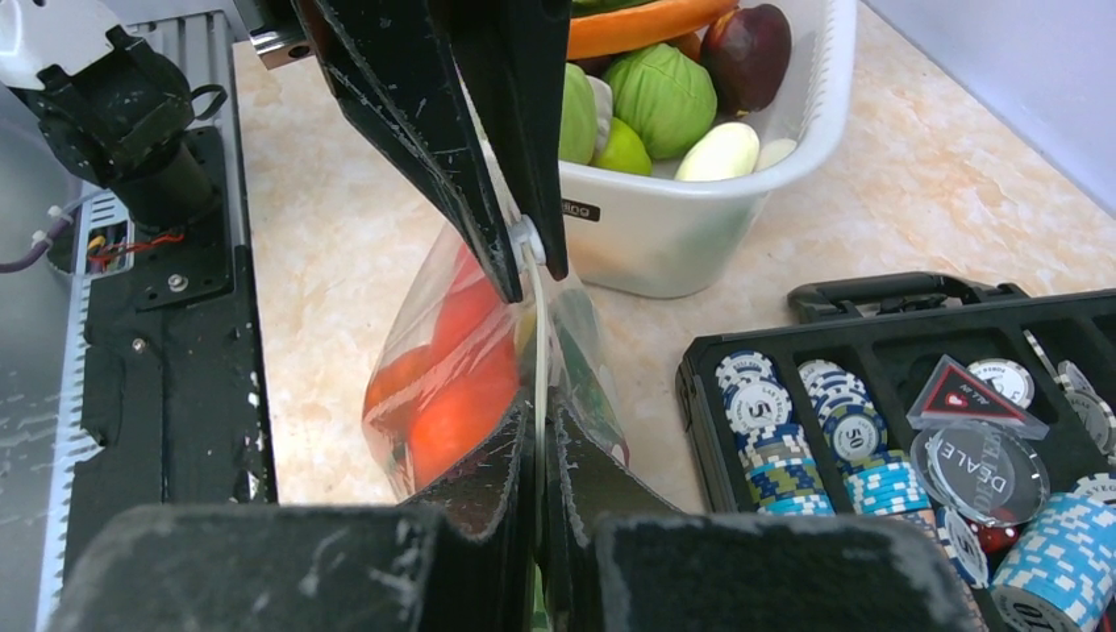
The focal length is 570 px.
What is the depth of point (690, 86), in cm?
45.1
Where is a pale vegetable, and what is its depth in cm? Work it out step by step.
Pixel: (723, 154)
Endpoints: (688, 152), (758, 152)
Size in the image = 758 − 688 = 70 px
True size ≈ 5.9 cm
Depth = focal length × true size ÷ size in the image = 570 × 5.9 ÷ 70 = 48.0 cm
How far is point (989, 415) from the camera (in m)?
0.328
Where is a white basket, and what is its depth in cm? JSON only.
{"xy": [661, 233], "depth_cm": 35.1}
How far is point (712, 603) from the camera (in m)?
0.030
